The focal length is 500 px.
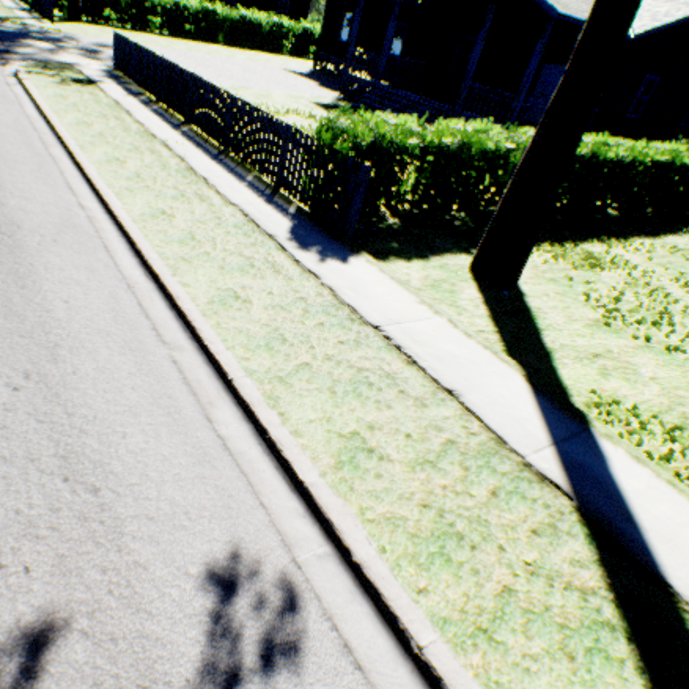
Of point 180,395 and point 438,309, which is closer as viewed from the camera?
point 180,395

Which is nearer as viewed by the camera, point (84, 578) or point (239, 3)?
point (84, 578)

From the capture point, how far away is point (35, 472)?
344 cm

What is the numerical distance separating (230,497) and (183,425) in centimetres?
85

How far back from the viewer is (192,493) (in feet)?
12.1

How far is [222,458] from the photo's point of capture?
404 cm

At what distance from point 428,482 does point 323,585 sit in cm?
132

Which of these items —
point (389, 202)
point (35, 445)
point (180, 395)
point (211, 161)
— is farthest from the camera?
point (211, 161)

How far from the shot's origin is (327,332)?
5871mm

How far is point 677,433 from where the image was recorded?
6.14 meters

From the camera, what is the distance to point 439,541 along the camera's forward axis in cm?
381

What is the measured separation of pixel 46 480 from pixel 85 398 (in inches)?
35.9

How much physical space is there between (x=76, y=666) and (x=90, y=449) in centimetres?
159

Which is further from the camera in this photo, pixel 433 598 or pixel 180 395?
pixel 180 395

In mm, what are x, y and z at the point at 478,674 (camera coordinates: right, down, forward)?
(771, 1943, 3090)

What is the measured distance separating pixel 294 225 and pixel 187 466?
553 cm

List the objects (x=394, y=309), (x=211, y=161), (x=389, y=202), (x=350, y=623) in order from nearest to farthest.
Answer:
(x=350, y=623) → (x=394, y=309) → (x=389, y=202) → (x=211, y=161)

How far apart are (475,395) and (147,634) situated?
12.8ft

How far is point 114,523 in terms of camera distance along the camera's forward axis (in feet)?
10.8

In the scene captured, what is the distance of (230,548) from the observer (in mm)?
3408

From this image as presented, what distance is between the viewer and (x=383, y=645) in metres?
3.18

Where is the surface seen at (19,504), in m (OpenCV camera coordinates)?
(-2.23, 1.09, 3.21)

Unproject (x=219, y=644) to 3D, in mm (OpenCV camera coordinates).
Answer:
(-744, 1755, 2886)
